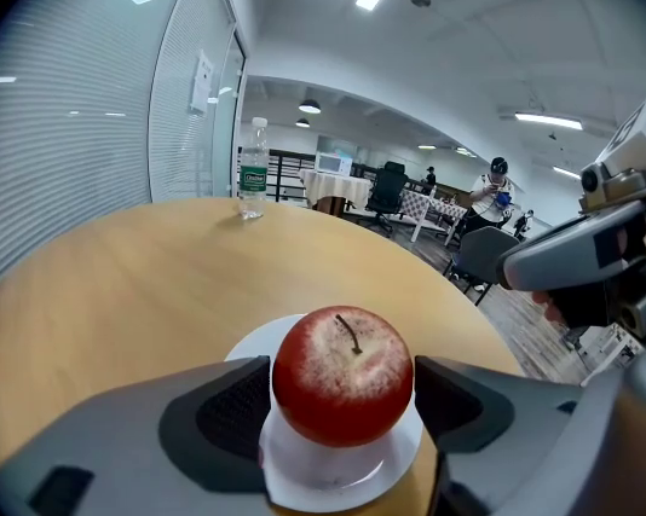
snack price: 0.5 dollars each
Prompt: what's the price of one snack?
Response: 0.5 dollars

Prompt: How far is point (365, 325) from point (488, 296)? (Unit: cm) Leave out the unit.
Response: 252.7

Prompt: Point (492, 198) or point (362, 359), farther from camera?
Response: point (492, 198)

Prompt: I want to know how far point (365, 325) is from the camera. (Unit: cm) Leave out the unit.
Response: 8.1

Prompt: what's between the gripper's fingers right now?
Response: a red apple is between the gripper's fingers.

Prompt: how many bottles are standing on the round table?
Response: just one

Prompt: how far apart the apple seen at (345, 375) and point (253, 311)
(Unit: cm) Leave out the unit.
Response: 15.3

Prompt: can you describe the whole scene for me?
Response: a gripper is reaching over a round wooden table with a red apple on a white plate and a clear bottle with a green label further back. behind it is a big open room with chairs, a microwave on a cloth-covered table, and a person wearing a helmet. there's a glass wall on the left and lights on the ceiling.

